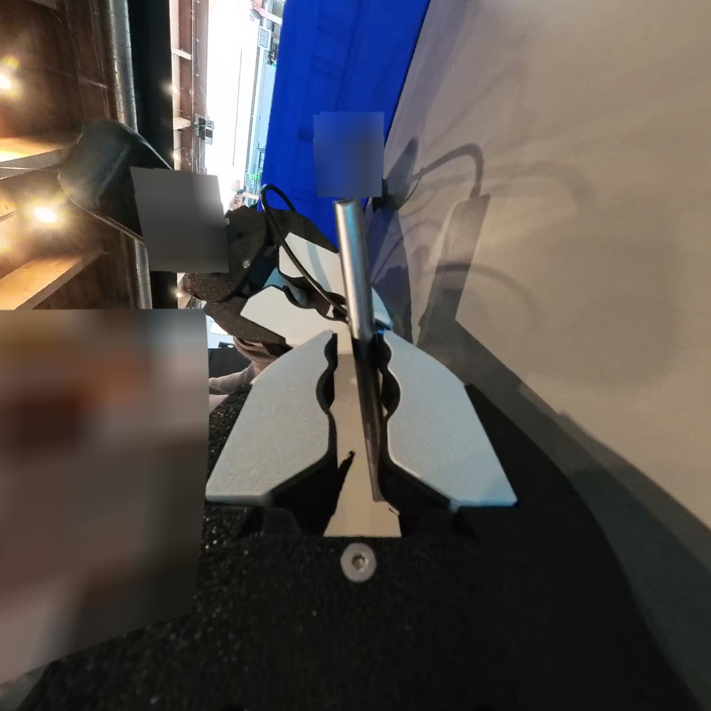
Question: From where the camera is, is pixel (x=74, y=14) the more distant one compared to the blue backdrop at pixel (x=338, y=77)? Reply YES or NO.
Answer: YES

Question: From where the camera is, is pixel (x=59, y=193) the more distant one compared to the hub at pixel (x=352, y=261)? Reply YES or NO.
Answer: YES

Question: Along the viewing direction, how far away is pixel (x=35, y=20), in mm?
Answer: 2993 mm

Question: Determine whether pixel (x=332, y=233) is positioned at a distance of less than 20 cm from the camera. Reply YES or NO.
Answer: NO

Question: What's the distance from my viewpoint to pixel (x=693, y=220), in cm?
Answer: 6.4 cm

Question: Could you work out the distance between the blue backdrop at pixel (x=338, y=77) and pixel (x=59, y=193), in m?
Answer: 5.183 m

